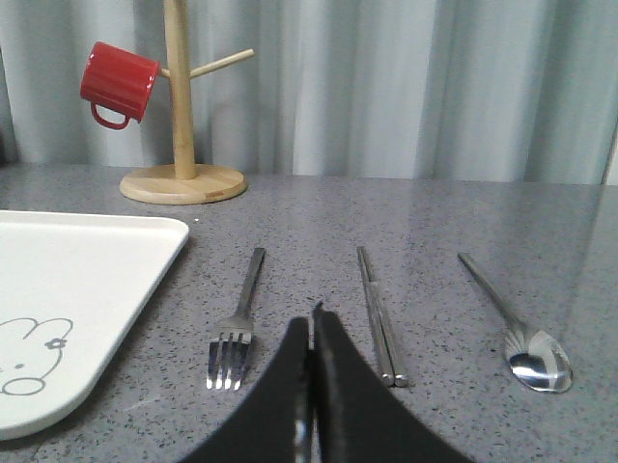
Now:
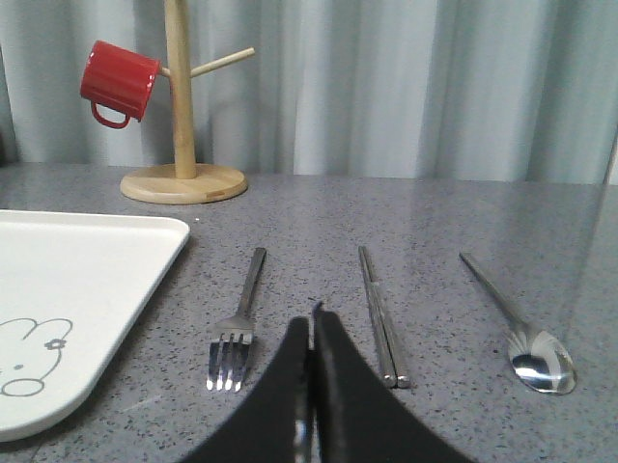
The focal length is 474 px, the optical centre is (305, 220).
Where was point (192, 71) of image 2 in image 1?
[192, 73]
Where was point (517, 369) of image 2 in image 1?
[514, 368]
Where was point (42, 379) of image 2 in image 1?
[43, 378]
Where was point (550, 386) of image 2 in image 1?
[547, 385]
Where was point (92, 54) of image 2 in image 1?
[91, 55]
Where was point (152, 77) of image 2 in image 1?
[151, 78]
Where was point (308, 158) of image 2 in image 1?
[307, 159]
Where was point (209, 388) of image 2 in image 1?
[208, 387]
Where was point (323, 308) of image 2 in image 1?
[323, 308]
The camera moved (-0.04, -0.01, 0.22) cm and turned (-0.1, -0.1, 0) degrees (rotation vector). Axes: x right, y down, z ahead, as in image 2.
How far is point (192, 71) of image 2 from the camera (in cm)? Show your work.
Match in image 1: (192, 73)
Lens distortion: small
Corrected for the turn = (192, 73) rotated by (0.1, 0.1, 0) degrees = (193, 72)
Shift in x = 193 − 192 = 1 px, too small to triangulate
Estimated depth ≈ 55.0 cm
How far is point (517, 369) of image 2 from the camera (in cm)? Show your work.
Match in image 1: (514, 368)
Lens distortion: small
Corrected for the turn = (514, 368) rotated by (0.1, 0.1, 0) degrees = (515, 367)
Shift in x = 515 − 517 = -2 px, too small to triangulate
Estimated depth ≈ 27.7 cm
